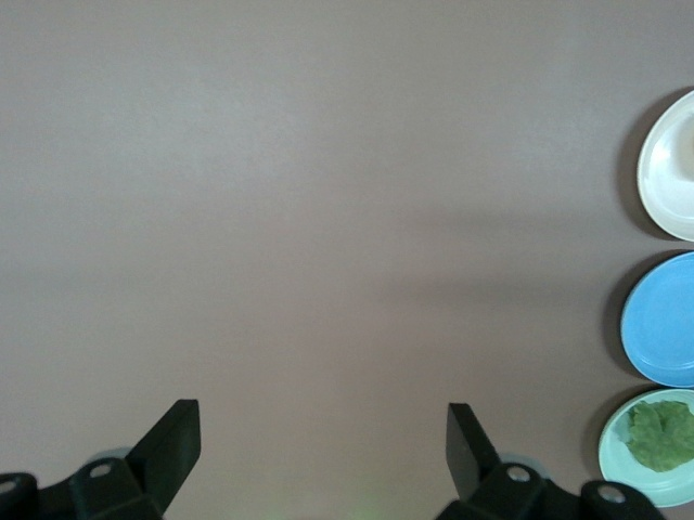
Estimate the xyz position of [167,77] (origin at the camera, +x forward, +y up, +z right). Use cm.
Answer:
(52.5, 23.6, -23.0)

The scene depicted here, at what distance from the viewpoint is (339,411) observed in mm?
627

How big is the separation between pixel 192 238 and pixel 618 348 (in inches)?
24.53

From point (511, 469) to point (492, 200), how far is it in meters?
0.494

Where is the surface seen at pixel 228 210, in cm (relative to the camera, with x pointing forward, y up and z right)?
(56.2, 7.2, -16.3)

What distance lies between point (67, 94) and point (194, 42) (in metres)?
0.177

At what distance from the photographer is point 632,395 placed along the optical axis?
2.030ft

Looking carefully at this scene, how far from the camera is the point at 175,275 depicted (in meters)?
0.582

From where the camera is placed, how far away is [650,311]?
1.900 feet

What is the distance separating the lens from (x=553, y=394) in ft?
2.031

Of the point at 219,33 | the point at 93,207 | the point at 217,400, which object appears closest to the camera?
the point at 219,33

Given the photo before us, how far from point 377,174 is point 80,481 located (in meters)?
0.492

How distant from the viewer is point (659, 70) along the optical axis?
1.706 feet

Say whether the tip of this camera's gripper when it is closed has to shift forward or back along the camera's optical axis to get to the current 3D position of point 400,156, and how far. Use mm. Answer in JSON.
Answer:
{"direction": "forward", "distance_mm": 381}

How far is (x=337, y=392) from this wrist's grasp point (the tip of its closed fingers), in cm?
47.4

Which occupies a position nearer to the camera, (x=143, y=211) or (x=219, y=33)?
(x=219, y=33)

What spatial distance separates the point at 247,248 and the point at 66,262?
0.835 feet

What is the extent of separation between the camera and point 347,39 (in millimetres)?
515

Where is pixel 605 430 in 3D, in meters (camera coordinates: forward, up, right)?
(0.607, -0.242, 0.372)

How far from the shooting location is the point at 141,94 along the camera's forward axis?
0.529 metres

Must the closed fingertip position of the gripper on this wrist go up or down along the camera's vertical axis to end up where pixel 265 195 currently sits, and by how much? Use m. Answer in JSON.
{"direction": "up", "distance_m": 0.154}

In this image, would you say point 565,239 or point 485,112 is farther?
point 565,239

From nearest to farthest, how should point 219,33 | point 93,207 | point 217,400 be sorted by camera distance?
point 219,33 < point 93,207 < point 217,400

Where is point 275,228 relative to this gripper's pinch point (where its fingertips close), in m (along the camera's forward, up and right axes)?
(0.402, 0.112, -0.090)

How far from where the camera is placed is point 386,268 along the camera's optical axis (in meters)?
0.578

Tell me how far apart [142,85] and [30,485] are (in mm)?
546

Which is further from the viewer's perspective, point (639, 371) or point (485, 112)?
point (639, 371)
